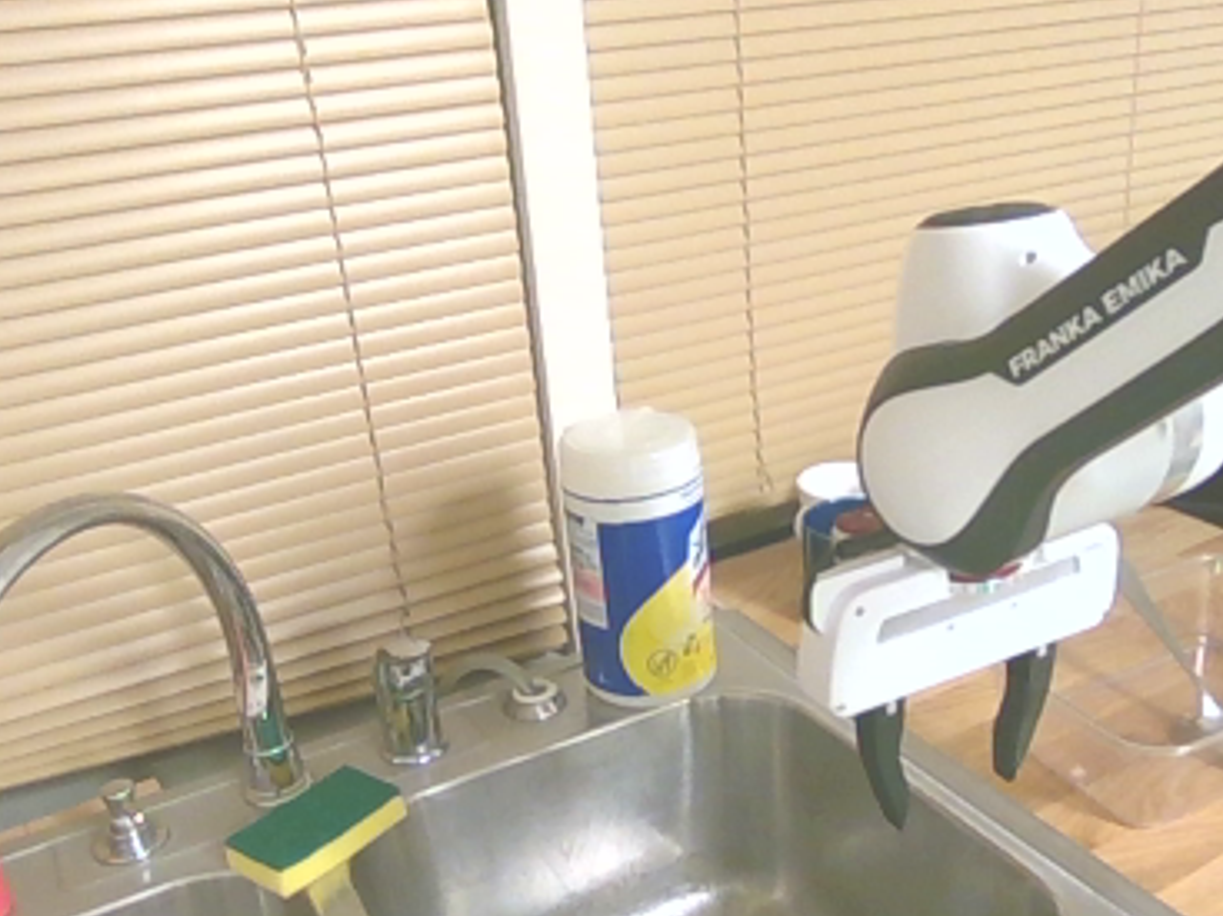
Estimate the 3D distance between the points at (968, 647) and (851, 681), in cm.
7.7
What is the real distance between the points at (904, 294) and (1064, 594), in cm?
20.9
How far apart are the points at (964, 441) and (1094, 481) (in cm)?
6.4
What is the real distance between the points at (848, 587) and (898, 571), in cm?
3.0
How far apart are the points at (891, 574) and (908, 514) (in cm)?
13.8
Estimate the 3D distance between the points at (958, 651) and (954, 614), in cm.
2.2
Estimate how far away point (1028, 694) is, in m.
0.78
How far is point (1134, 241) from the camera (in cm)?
46.4
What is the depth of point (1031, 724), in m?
0.79
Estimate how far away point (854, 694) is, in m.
0.70
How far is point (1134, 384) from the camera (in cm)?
47.1
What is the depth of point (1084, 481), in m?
0.55
